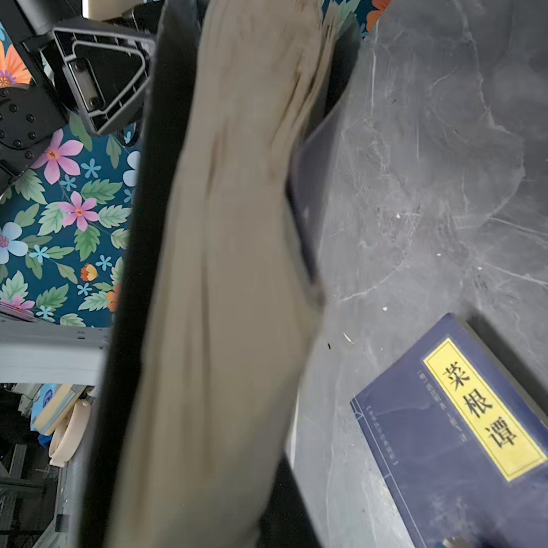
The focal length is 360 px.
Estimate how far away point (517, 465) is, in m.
0.244
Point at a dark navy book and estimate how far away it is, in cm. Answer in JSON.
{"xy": [485, 477], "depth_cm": 25.7}
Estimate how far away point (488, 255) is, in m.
0.325
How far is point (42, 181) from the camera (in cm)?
65.7
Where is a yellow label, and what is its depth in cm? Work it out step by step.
Pixel: (516, 455)
Endpoints: (467, 422), (498, 398)
Size in pixels = sqrt((498 - 467)^2 + (422 - 398)^2) = 39 px
True size: about 2.9 cm
Distance from the camera = focal length * true size / size in pixels = 360 * 2.9 / 39 = 26.8 cm
